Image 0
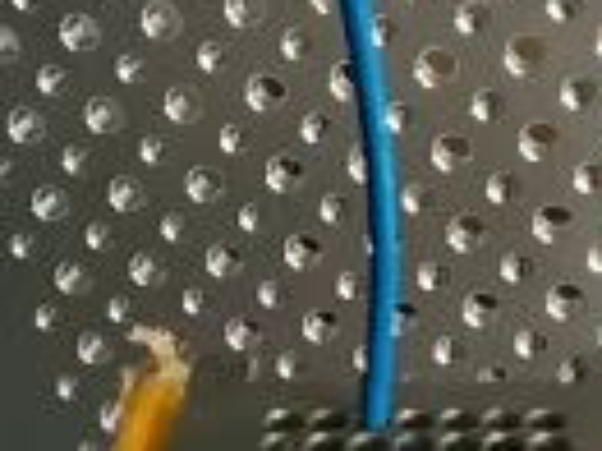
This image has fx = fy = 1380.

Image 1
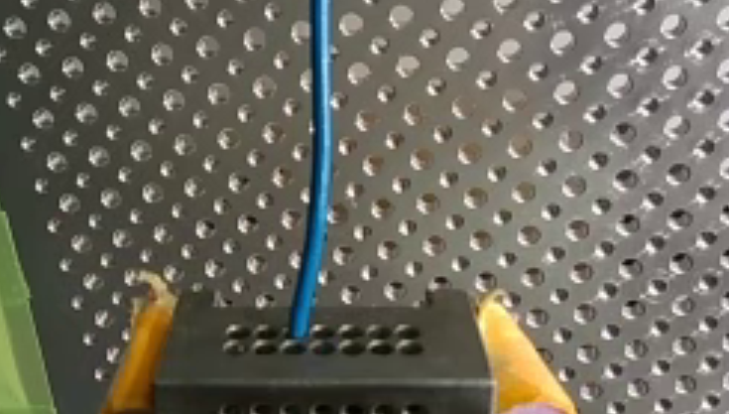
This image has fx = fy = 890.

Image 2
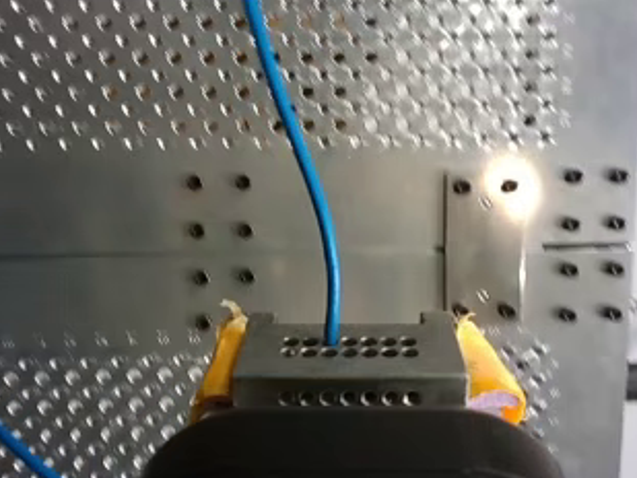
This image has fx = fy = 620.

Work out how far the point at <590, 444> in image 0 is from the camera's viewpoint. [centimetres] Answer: The camera is 11.0 centimeters from the point at <590, 444> in image 0.
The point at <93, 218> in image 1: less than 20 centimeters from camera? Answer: No
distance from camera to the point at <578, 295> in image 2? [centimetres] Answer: The camera is 40.5 centimeters from the point at <578, 295> in image 2.
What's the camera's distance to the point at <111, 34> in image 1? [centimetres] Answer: Depth: 36.6 centimeters.
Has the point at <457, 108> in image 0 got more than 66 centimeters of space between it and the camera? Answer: No
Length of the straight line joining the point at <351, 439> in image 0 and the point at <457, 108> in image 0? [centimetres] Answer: The distance is about 20.1 centimeters.
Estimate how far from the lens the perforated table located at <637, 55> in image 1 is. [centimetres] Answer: Estimated at 35.6 centimeters.
